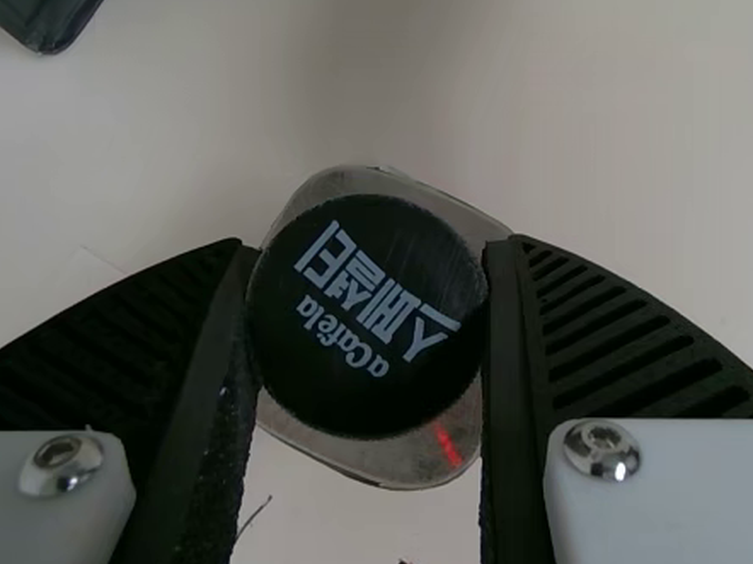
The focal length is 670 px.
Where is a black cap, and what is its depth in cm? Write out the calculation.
Location: (365, 295)
Opposite edges: (367, 195), (367, 437)
Size in pixels = 437 − 195 = 242 px
Actual size ≈ 3.8 cm
Depth = focal length × actual size ÷ size in pixels = 670 × 3.8 ÷ 242 = 10.5 cm
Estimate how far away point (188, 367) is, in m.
0.089
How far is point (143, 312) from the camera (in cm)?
9.9
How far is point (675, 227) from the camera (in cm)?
26.7
